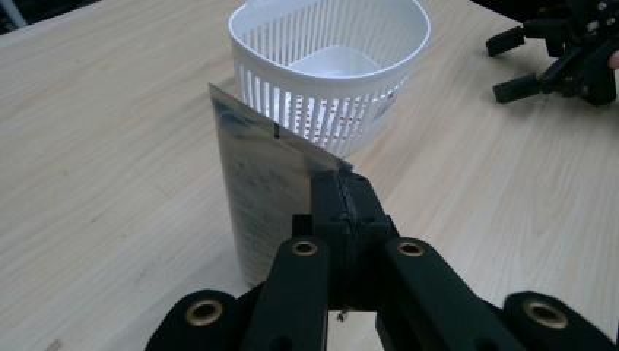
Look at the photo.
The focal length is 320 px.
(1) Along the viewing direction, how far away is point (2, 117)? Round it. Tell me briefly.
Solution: Looks like 27 centimeters.
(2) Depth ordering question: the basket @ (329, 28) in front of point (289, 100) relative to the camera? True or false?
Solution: False.
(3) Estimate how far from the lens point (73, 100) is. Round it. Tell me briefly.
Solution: 29 centimeters.
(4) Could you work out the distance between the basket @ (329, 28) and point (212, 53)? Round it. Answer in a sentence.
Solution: That's roughly 13 centimeters.
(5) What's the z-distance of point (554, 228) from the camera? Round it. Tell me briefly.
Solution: Estimated at 27 centimeters.
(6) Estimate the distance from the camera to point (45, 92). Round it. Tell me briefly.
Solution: About 29 centimeters from the camera.
